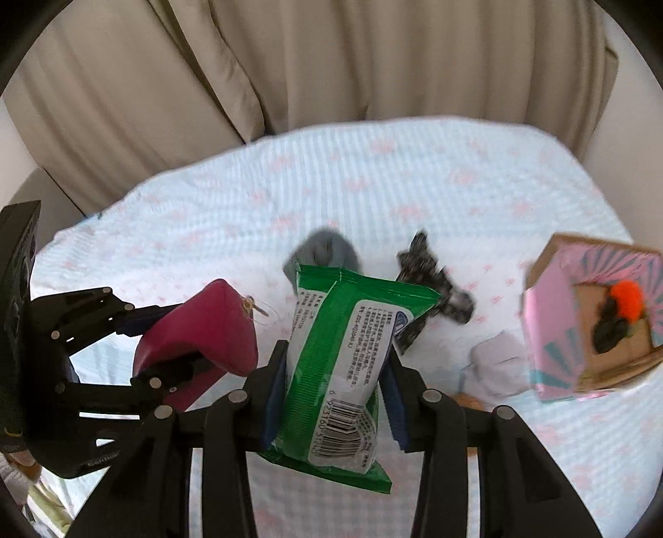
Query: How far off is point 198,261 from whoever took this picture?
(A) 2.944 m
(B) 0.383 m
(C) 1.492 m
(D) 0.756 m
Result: B
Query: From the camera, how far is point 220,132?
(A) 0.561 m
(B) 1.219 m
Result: A
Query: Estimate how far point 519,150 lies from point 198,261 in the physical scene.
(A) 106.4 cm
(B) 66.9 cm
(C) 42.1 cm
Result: B
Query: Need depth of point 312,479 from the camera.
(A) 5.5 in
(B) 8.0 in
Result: B
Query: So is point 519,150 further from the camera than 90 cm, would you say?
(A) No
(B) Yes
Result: A
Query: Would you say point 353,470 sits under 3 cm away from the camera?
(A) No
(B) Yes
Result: A
